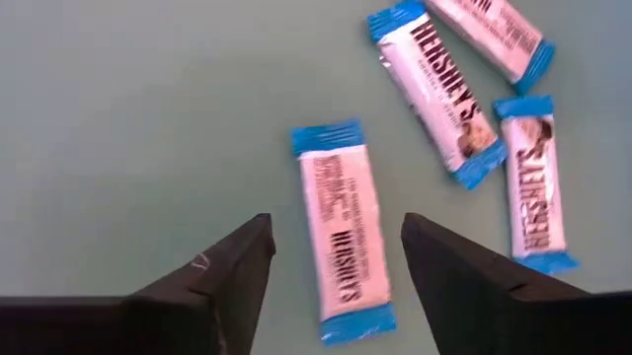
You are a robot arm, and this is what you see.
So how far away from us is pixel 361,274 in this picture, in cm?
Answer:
~14.5 cm.
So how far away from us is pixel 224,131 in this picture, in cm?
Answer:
~14.1 cm.
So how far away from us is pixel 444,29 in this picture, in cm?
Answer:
~16.3 cm.
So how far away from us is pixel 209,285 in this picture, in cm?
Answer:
~6.1 cm.
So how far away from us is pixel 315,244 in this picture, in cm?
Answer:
~14.2 cm.
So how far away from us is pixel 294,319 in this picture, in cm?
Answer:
~14.9 cm.
